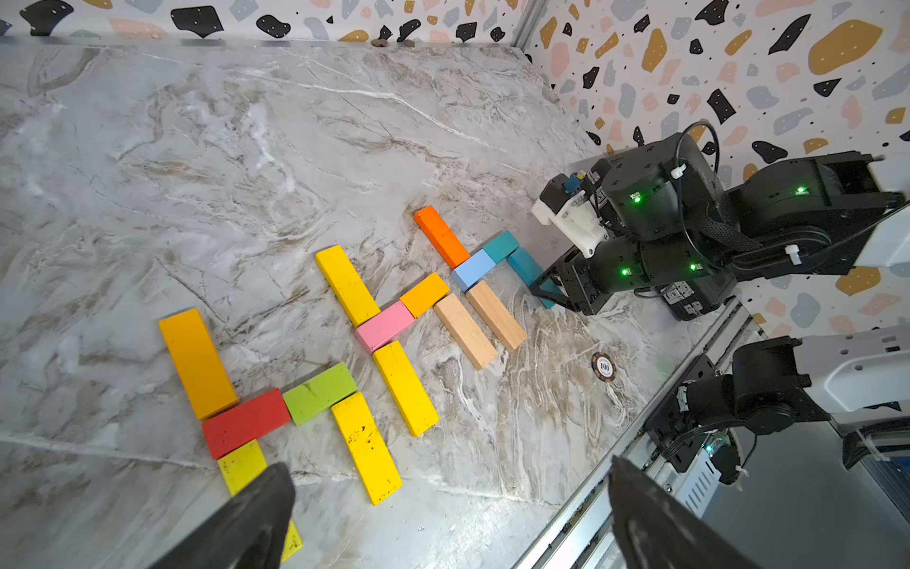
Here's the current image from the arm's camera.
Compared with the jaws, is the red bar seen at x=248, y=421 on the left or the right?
Left.
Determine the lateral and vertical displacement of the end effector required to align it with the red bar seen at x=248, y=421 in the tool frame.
17.0 centimetres left; 12.2 centimetres down.
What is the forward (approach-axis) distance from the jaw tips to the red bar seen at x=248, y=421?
13.3 centimetres forward.
